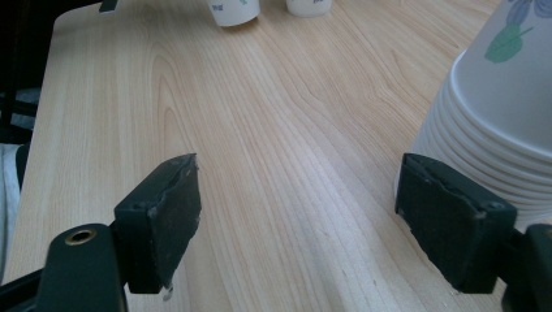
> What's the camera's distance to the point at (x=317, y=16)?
Estimated at 32.9 centimetres.
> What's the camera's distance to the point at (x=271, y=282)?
Estimated at 16.9 centimetres.
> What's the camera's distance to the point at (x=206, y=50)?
Estimated at 31.0 centimetres.
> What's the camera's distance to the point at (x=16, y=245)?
Estimated at 19.7 centimetres.
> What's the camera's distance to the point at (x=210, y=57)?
Estimated at 30.2 centimetres.
